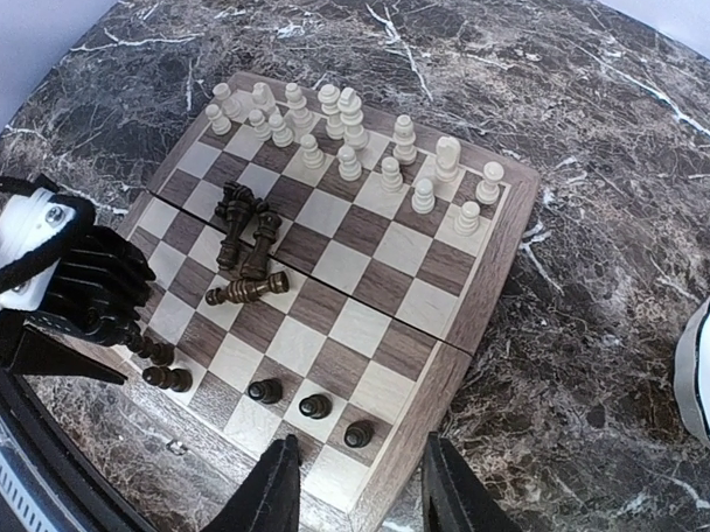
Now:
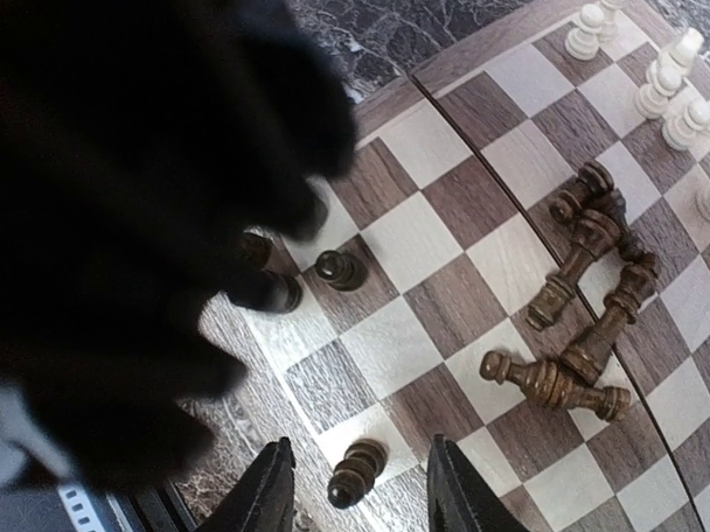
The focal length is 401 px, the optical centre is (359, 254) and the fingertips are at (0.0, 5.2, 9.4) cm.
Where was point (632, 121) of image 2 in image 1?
[256, 148]
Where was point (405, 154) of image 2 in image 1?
[151, 227]
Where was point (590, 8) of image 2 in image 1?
[208, 108]
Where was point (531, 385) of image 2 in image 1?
[233, 295]
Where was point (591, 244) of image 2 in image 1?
[236, 217]
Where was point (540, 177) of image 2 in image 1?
[211, 203]
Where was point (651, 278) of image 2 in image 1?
[272, 214]
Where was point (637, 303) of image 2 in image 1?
[270, 230]
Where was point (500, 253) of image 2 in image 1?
[203, 247]
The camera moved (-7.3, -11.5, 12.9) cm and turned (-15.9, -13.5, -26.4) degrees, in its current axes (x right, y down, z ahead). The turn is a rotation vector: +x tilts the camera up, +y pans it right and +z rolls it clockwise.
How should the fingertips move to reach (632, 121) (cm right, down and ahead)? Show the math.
Match in image 1: (256, 148)
Lens distortion: too large to triangulate
Depth by eye: about 14.4 cm
Right of the camera: about 12.2 cm
Down from the camera: about -5.9 cm
Offset = (right, down, depth) - fingertips = (12.2, -5.9, 14.4) - (0.0, 5.2, 9.4) = (12.2, -11.1, 5.0) cm
Between the fingers? no
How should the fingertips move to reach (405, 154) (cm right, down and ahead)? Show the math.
Match in image 1: (151, 227)
Lens distortion: too large to triangulate
Depth by eye: about 16.3 cm
Right of the camera = (x - centre x) * depth / focal length = (405 - 359) * 16.3 / 401 = 1.9 cm
Down from the camera = (y - centre y) * depth / focal length = (154 - 254) * 16.3 / 401 = -4.1 cm
Offset = (right, down, depth) - fingertips = (1.9, -4.1, 16.3) - (0.0, 5.2, 9.4) = (1.9, -9.3, 6.9) cm
Between the fingers? no
